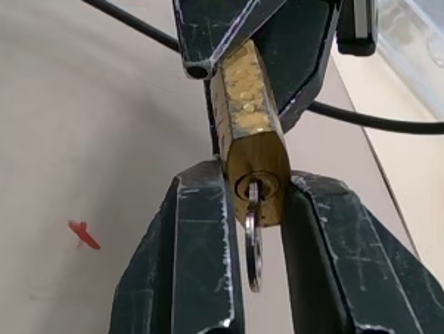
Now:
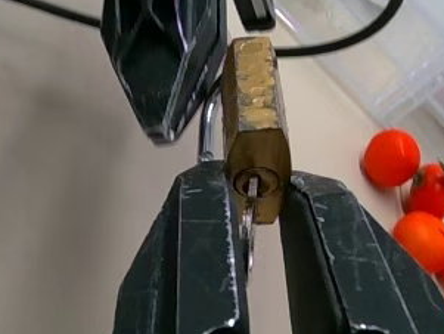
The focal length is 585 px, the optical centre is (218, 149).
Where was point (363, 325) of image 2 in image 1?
on the gripper
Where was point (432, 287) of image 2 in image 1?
on the gripper
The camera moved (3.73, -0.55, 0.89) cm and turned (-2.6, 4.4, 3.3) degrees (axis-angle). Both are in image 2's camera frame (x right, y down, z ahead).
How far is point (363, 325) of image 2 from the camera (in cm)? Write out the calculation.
Same point in image 1: it moves with the camera, so can't triangulate
Depth: about 6.2 cm
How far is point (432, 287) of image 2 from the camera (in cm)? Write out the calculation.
Same point in image 1: it moves with the camera, so can't triangulate
Depth: about 6.8 cm
